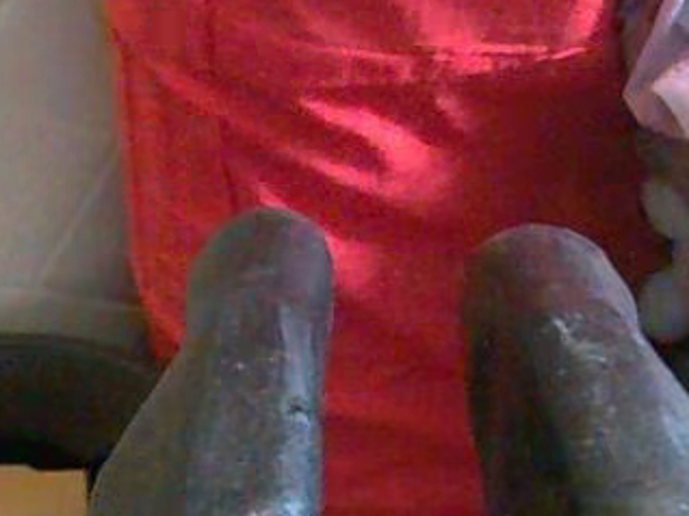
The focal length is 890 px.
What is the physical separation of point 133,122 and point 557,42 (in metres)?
0.20

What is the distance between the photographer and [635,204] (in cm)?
53.5

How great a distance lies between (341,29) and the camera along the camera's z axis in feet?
1.16

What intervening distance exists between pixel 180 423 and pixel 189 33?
296 mm

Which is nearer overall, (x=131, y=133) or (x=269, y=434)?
(x=269, y=434)

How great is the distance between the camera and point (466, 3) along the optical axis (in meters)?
0.37

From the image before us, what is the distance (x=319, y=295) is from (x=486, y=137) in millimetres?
365

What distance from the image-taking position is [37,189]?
472mm

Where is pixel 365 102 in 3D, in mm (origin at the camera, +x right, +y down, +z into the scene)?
(8, -69, 389)

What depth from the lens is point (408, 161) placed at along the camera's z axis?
1.396ft

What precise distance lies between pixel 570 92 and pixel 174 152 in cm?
20.5

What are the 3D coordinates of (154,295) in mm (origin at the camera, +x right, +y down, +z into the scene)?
(-99, 20, 450)

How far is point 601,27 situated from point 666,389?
39.8cm

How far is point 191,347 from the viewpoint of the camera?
0.07m

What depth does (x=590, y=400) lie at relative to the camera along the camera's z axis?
65 millimetres

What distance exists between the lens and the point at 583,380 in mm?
67

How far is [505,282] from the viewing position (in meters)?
0.09

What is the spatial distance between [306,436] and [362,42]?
316mm

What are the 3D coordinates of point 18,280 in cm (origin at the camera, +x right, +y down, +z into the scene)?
(-19.2, 1.4, 50.5)

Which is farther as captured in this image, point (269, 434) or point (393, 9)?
point (393, 9)
